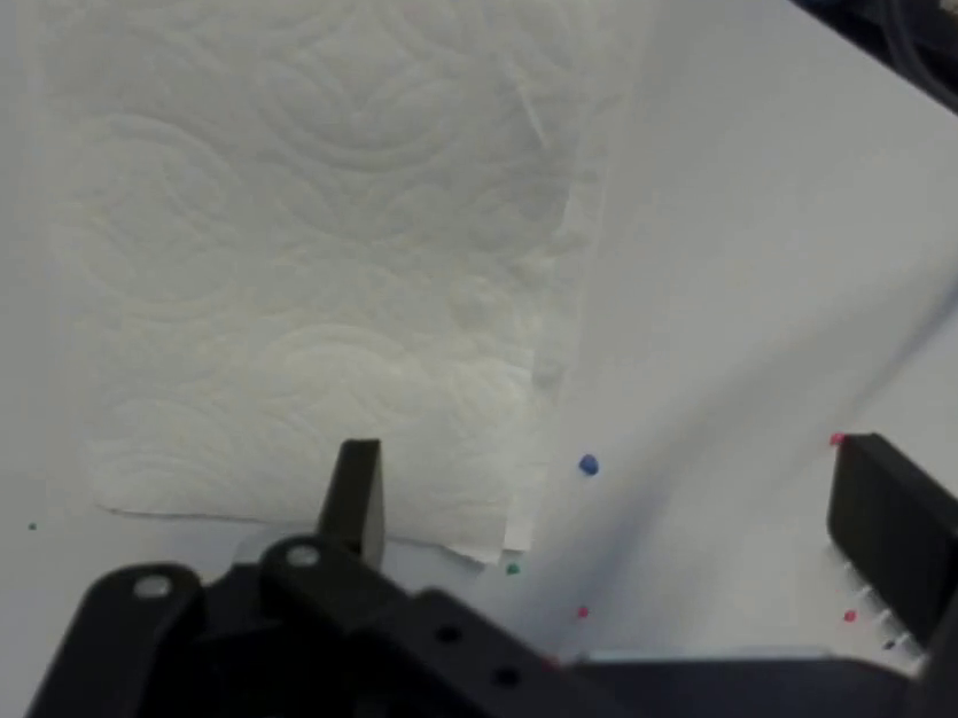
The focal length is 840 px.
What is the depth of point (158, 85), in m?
0.213
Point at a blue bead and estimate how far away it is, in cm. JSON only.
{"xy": [590, 466], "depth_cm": 26.3}
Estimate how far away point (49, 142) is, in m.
0.222
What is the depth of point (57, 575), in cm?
30.1
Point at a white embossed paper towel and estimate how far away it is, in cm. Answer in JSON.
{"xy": [334, 235], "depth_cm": 23.0}
